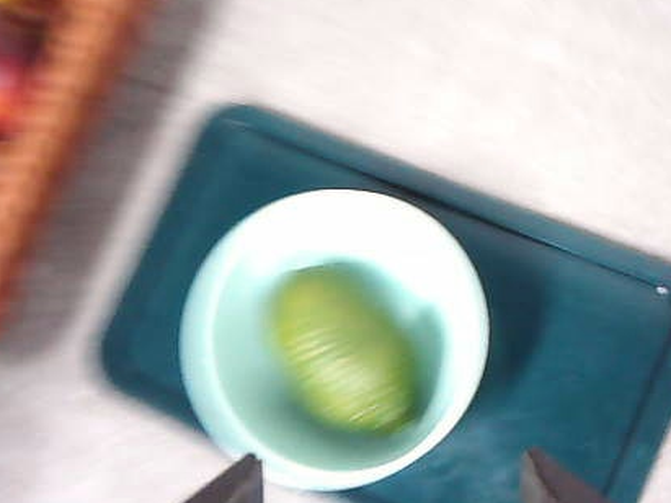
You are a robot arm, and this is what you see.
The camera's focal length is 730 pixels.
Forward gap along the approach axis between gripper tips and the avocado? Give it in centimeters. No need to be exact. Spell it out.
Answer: Seventeen centimetres
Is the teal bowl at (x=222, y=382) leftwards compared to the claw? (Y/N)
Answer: Y
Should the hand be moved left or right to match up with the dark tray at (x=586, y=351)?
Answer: Right
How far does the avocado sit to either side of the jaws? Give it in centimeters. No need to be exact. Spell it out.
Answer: Left: two centimetres
